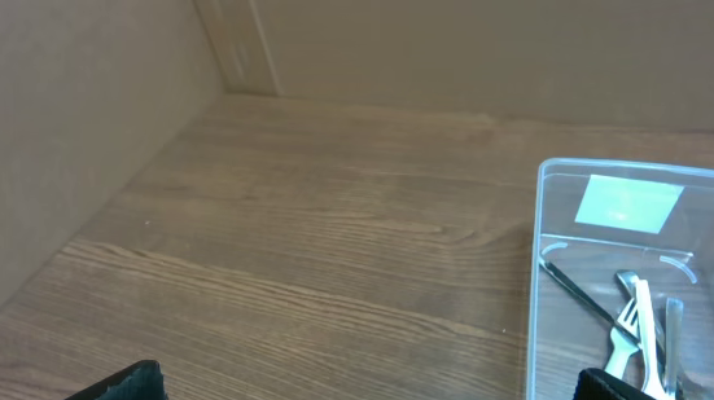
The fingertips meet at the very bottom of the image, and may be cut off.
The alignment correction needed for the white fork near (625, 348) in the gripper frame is 223 mm to the right and 180 mm down.
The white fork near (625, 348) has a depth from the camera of 367 mm.
